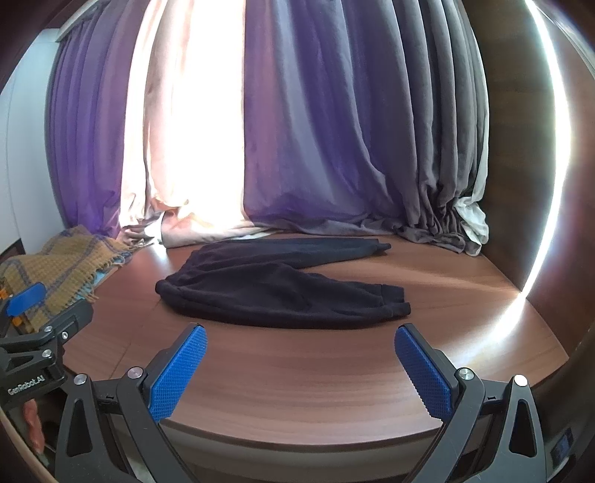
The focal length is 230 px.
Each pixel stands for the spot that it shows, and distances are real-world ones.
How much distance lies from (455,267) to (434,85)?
52.9 centimetres

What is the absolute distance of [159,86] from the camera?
1.400 ft

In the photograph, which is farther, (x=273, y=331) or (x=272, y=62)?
(x=272, y=62)

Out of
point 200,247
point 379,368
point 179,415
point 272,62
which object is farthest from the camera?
point 200,247

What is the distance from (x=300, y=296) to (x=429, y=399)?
38.5 cm

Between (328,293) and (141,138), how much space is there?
72.9cm

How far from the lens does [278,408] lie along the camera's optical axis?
0.26 metres

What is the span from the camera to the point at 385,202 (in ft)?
2.24

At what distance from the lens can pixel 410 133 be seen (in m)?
0.49

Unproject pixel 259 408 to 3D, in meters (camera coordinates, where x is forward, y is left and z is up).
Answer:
(0.256, 0.054, -0.211)

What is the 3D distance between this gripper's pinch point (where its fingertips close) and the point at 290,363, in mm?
239

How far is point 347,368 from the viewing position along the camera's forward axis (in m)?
0.31

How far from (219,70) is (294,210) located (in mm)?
524

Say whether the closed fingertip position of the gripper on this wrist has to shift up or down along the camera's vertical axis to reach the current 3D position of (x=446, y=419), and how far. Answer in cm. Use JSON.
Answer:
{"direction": "down", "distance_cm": 2.0}

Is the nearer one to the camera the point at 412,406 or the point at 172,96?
the point at 412,406

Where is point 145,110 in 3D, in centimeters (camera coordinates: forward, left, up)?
(45.6, 45.6, 42.6)

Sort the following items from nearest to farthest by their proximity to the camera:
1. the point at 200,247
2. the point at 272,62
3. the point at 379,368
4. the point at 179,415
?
the point at 179,415 → the point at 379,368 → the point at 272,62 → the point at 200,247

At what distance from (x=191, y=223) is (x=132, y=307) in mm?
377

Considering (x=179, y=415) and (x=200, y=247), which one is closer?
(x=179, y=415)

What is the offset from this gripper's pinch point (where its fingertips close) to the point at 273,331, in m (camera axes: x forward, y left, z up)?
(0.260, 0.048, -0.100)

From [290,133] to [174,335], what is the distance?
55.2 centimetres

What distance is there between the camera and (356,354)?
337 mm

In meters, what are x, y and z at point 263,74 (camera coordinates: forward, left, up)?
(0.492, 0.103, 0.510)

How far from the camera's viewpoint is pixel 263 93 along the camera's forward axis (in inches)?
20.59

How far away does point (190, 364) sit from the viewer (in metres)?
0.09

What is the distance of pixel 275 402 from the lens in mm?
266

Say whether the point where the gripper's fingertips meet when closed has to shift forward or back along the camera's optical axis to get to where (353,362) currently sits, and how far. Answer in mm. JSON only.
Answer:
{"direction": "forward", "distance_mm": 194}
